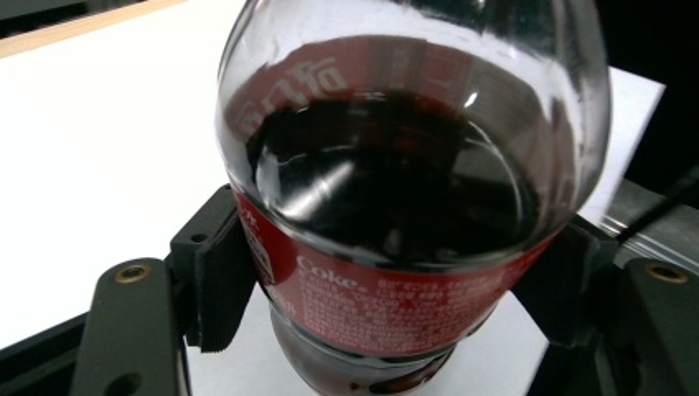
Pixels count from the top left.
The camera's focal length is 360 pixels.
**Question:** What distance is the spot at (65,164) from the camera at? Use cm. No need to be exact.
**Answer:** 25 centimeters

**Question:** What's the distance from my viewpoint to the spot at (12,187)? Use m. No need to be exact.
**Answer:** 0.23 meters

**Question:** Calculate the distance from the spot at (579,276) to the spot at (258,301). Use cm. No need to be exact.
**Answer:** 16 centimeters

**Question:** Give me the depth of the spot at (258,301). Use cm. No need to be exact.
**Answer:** 19 centimeters

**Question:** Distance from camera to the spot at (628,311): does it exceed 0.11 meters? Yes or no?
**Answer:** no

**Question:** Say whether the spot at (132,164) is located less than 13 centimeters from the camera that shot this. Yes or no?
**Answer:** no

